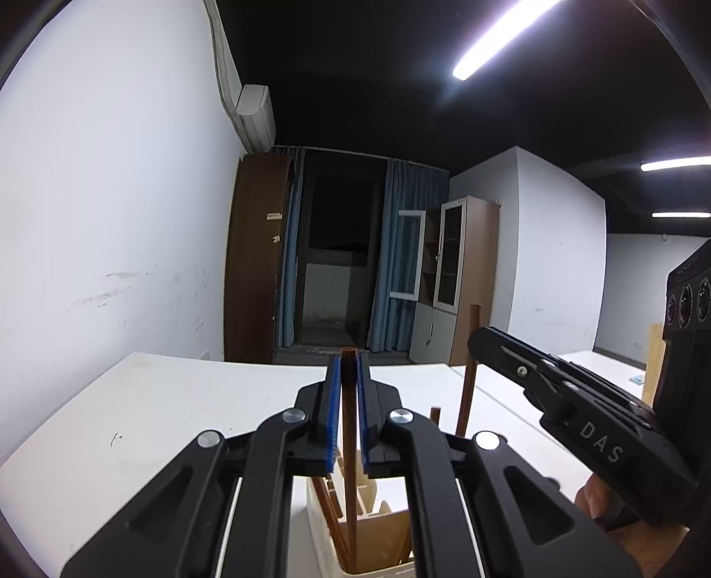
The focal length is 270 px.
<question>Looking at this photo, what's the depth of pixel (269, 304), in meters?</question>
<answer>2.214 meters.</answer>
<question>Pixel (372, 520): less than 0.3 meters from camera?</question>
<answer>Yes.</answer>
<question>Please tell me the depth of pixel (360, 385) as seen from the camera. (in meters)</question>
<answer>0.105 meters.</answer>
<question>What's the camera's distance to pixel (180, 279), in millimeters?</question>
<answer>1249 millimeters.</answer>
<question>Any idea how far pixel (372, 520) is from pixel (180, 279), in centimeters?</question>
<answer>145.3 centimeters.</answer>
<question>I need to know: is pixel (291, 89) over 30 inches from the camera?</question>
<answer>Yes.</answer>
